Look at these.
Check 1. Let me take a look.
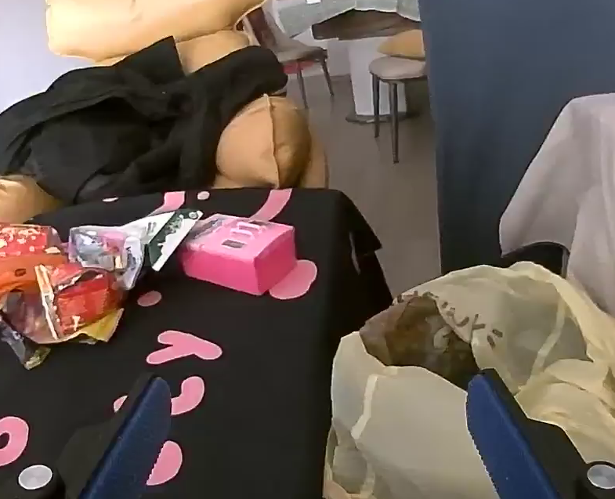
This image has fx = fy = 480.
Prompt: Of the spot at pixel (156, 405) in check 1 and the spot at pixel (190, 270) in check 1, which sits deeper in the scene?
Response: The spot at pixel (190, 270) in check 1

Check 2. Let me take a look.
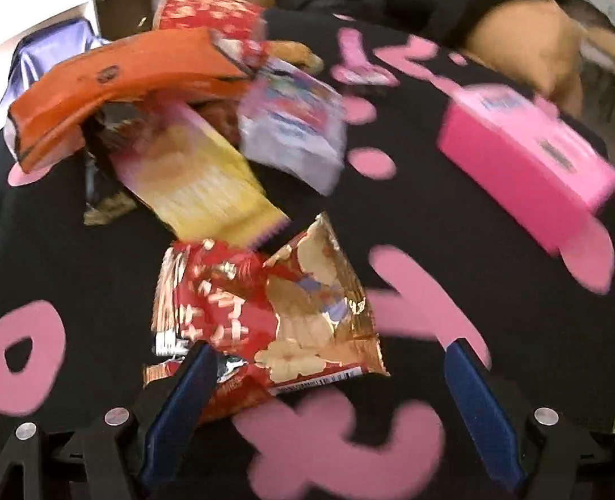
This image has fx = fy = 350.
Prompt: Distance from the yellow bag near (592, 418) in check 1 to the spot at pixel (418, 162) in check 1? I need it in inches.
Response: Approximately 84.2 in

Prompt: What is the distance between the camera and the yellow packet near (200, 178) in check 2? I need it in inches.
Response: Approximately 6.8 in

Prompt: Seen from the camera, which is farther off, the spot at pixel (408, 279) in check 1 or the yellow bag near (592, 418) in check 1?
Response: The spot at pixel (408, 279) in check 1

